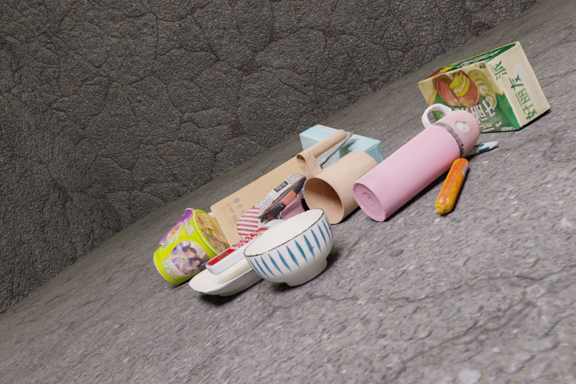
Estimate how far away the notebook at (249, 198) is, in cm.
102.3
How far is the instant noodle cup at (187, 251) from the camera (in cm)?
101.4
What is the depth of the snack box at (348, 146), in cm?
97.0
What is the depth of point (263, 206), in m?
0.904
